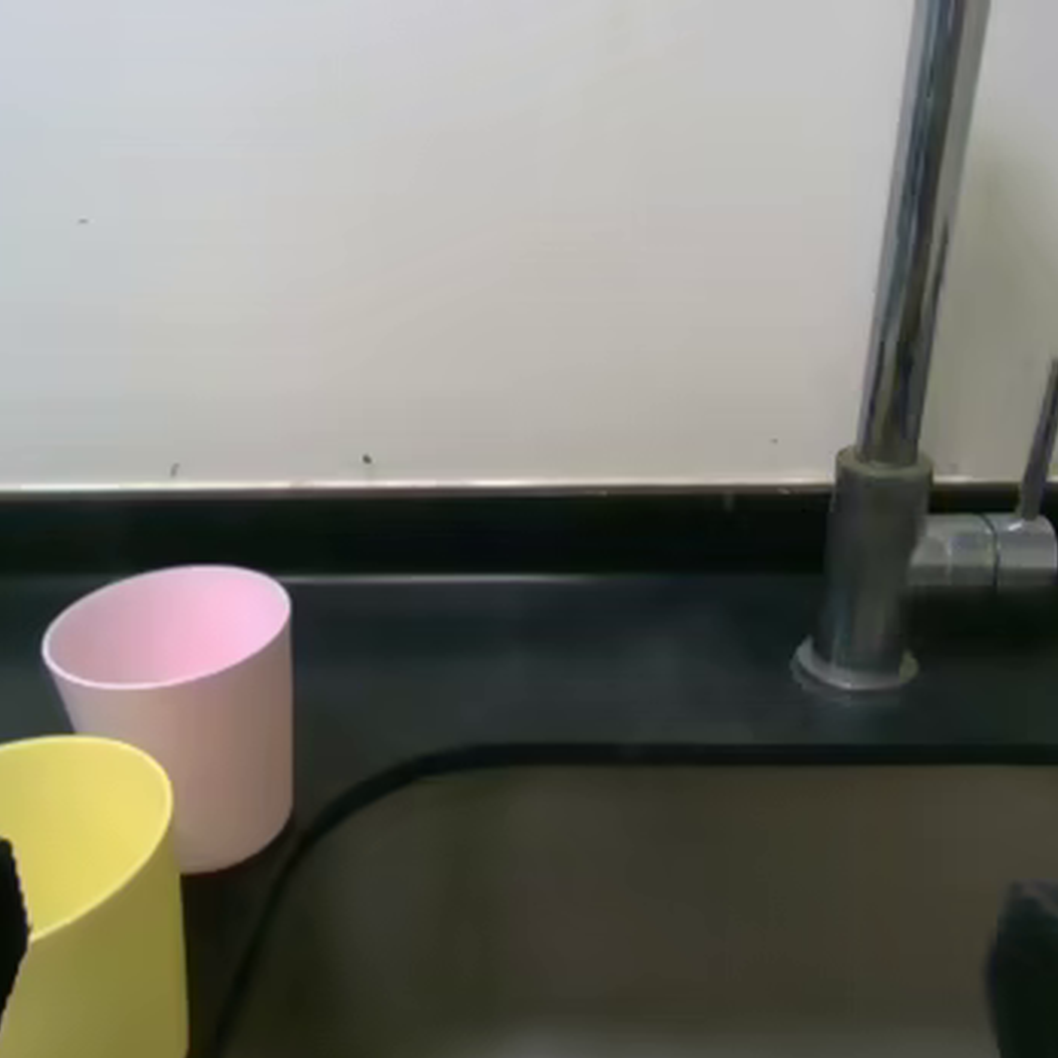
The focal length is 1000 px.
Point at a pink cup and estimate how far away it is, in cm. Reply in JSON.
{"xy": [166, 654], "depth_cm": 33.9}
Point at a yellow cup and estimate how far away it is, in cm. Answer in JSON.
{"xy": [65, 794], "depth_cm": 26.1}
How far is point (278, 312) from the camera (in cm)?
46.2
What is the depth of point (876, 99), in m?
0.410
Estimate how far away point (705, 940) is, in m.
0.302
